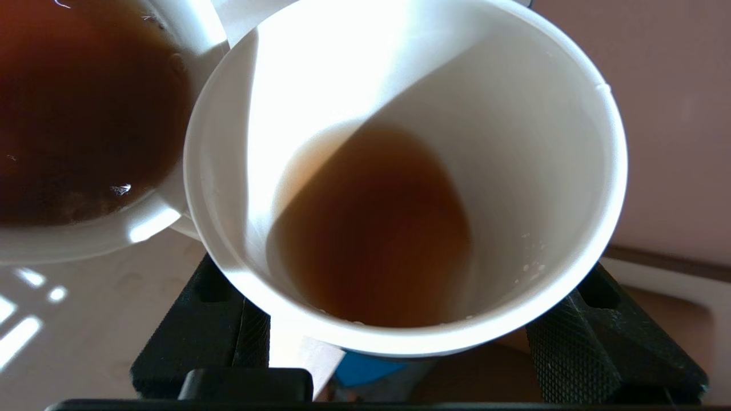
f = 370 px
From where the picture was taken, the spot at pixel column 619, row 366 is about 2.4 in away.
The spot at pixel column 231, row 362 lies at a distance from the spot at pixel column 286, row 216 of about 1.7 in.
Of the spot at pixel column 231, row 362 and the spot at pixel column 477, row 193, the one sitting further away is the spot at pixel column 477, row 193.
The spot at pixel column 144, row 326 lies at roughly 7.2 in from the camera.
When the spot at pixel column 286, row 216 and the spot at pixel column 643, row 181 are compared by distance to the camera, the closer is the spot at pixel column 286, row 216.
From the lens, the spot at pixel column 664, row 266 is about 17.7 in away.
